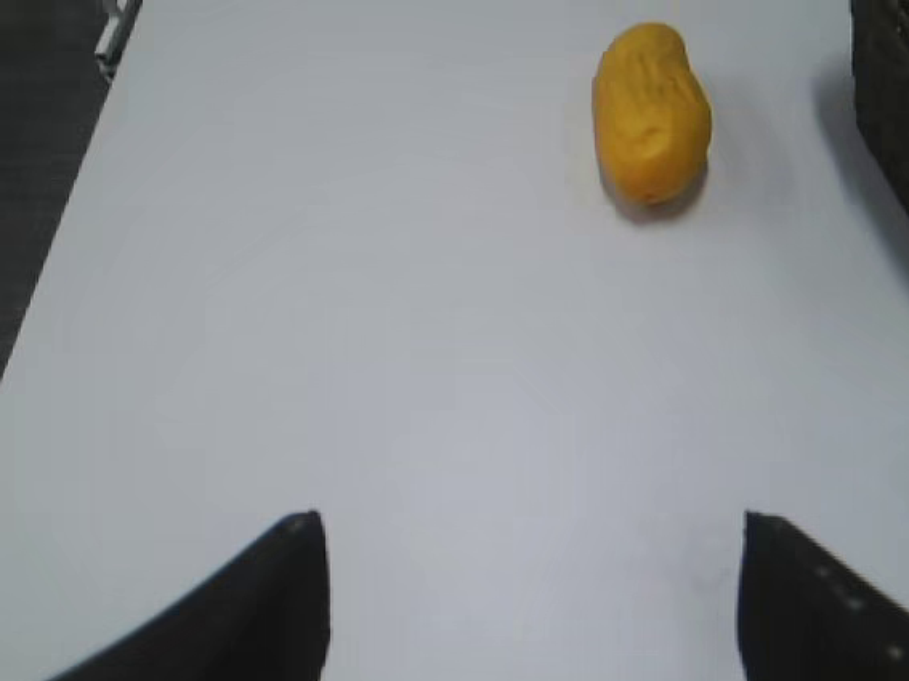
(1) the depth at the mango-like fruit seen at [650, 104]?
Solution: About 0.418 m from the camera.
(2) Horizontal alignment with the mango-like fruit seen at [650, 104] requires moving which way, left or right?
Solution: Right, as far as I can tell.
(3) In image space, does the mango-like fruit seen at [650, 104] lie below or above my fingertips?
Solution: In the shot, the mango-like fruit seen at [650, 104] is above the fingertips.
